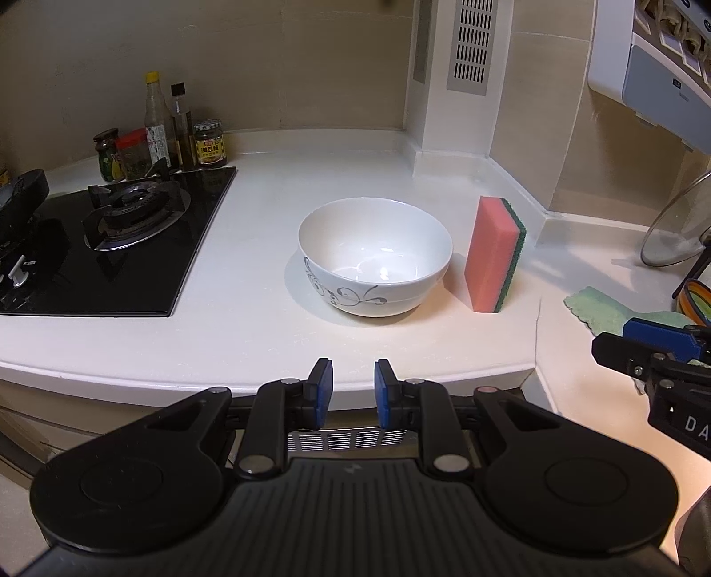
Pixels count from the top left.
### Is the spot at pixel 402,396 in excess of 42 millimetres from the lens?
Yes

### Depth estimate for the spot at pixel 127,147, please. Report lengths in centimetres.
54.5

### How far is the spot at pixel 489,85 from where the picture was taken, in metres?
0.505

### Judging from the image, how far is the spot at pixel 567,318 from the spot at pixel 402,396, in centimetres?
35.5

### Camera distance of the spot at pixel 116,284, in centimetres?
34.9

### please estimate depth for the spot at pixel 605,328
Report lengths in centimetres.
33.5

